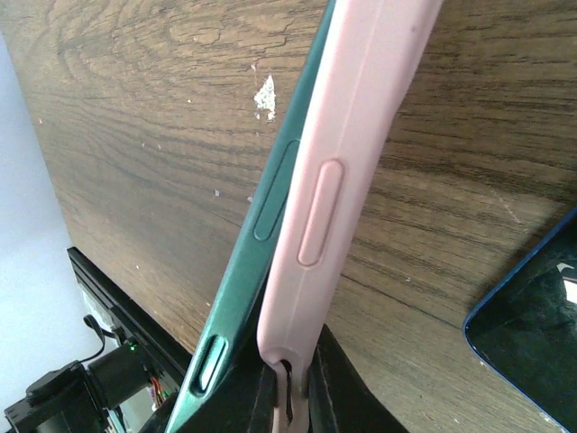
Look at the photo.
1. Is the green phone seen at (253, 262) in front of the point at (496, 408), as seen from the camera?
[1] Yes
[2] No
[1]
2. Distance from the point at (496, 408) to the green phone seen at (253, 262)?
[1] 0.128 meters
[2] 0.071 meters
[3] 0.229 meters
[1]
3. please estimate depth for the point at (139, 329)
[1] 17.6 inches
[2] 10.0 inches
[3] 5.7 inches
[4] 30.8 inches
[1]
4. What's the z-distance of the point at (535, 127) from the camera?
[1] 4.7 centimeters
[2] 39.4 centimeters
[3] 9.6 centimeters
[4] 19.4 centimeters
[3]
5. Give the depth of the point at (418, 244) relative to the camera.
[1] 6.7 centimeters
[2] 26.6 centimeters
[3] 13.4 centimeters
[3]
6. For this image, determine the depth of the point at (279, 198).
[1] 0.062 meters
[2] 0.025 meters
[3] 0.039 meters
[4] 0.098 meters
[1]
